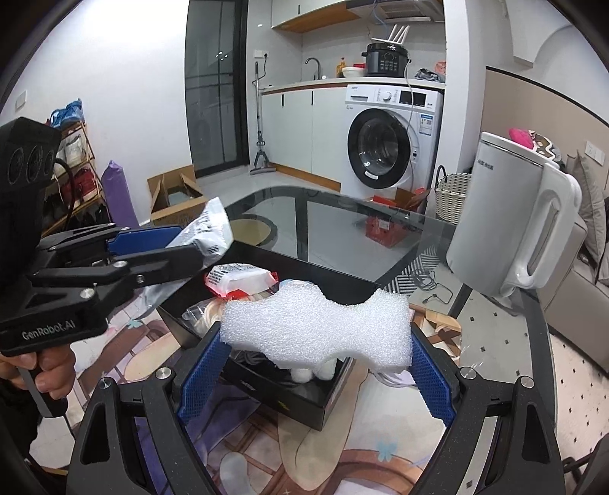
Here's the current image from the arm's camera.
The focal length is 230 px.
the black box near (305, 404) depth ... 0.124 m
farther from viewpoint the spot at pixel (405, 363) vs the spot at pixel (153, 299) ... the spot at pixel (153, 299)
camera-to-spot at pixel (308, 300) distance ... 0.109 m
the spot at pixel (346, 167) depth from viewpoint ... 1.488 m
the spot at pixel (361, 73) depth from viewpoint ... 1.142 m
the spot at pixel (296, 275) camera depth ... 0.235 m
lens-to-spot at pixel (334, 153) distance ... 1.593 m
